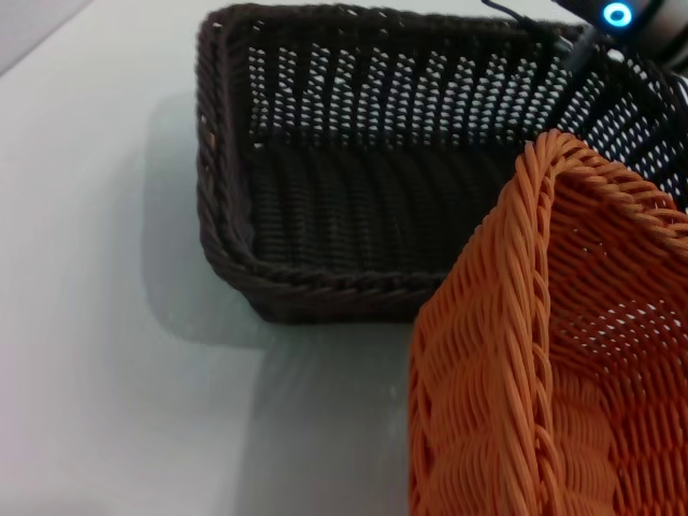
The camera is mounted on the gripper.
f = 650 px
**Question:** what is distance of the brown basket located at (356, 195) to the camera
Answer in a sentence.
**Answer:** It's 20.5 in away.

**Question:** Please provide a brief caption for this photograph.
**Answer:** Two woven baskets on a pale surface

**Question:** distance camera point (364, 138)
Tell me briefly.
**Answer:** 21.7 in or so.

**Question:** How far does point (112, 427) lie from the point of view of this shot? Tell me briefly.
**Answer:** 15.3 in, roughly.

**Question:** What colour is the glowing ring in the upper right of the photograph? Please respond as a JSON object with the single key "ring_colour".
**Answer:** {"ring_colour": "blue"}

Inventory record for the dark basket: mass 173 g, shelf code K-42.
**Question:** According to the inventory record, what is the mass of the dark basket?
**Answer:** 173 g

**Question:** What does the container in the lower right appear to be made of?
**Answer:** Woven wicker or wicker-like strands

